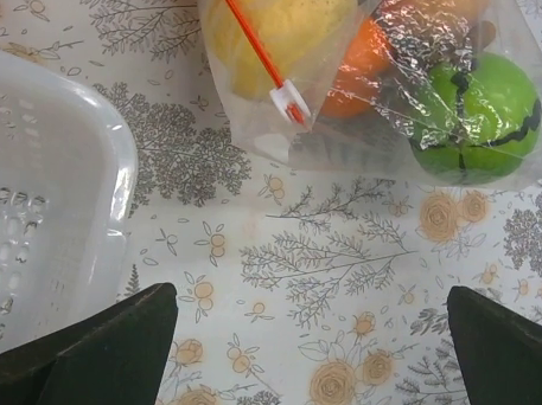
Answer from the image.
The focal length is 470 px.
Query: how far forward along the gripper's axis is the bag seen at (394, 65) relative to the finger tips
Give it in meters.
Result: around 0.152 m
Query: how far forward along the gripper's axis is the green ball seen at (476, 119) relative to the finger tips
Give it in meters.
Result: around 0.138 m
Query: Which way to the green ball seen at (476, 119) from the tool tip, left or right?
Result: right
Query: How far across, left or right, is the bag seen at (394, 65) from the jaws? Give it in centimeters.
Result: 4.3 cm to the right
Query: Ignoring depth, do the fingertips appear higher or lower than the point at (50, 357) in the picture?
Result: higher
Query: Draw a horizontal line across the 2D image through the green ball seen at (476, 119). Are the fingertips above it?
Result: no
